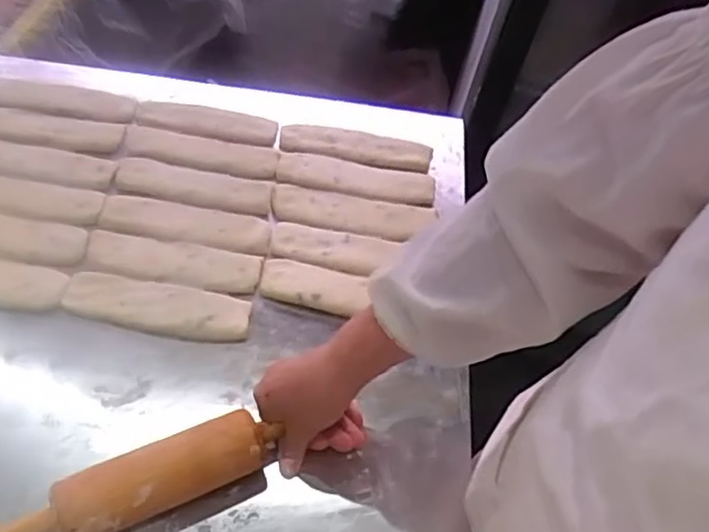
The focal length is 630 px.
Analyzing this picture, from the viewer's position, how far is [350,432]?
1.833 ft

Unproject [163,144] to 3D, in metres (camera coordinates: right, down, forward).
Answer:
(-0.232, -0.148, 0.749)

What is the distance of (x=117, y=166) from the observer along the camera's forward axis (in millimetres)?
717

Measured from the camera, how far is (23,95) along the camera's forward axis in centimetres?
76.4

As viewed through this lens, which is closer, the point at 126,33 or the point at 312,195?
the point at 312,195

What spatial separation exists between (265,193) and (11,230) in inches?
11.05

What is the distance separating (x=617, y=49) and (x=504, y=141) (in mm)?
72

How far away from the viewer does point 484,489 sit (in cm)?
45.8

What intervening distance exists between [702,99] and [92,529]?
476 mm

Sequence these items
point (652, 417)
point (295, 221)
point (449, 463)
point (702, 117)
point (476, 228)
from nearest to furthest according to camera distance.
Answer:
point (652, 417)
point (702, 117)
point (476, 228)
point (449, 463)
point (295, 221)

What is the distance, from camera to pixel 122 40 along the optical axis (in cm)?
100.5

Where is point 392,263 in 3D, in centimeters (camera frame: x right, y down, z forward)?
(3.9, -0.3, 69.0)

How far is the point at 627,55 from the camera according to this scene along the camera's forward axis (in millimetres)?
338

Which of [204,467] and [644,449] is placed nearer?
[644,449]

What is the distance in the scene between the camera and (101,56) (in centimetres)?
102.1

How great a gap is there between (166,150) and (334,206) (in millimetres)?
217

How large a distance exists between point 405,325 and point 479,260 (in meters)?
0.069

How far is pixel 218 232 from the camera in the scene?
0.683 metres

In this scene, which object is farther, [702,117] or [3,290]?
[3,290]

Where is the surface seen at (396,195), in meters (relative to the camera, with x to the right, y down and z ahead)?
(0.046, -0.082, 0.745)

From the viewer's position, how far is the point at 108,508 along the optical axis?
46.1 centimetres

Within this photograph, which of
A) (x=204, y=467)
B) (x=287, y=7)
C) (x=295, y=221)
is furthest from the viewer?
(x=287, y=7)

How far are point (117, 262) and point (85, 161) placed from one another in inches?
6.64
